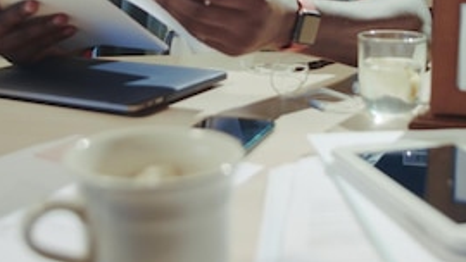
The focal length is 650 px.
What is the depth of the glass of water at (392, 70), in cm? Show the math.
Edge pixels: (387, 29), (387, 120)
Physical size ≈ 12.0 cm
Apparent size = 120 - 29 = 91 px
Depth = focal length * physical size / apparent size = 650 * 12.0 / 91 = 85.7 cm
